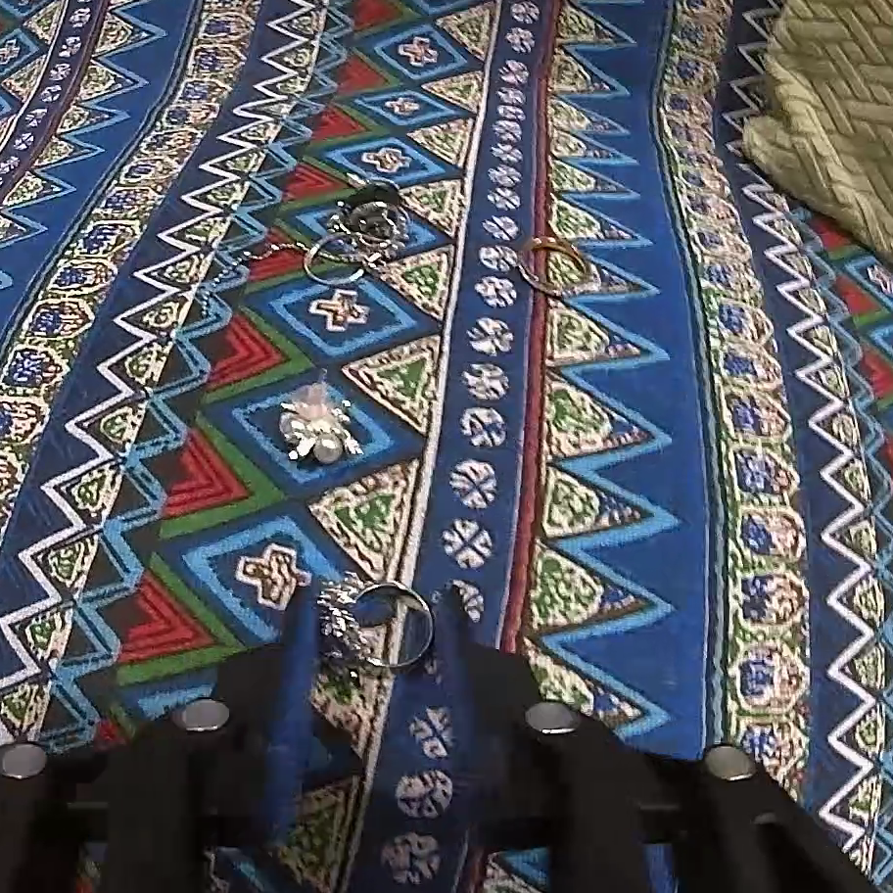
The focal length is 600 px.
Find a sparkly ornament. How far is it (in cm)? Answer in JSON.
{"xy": [380, 622], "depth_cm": 12.4}
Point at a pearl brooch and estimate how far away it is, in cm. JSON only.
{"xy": [318, 429], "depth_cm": 14.4}
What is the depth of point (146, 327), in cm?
15.9
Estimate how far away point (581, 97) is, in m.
0.21
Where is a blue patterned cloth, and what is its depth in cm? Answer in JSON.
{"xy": [620, 404], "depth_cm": 14.7}
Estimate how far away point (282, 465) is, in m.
0.14
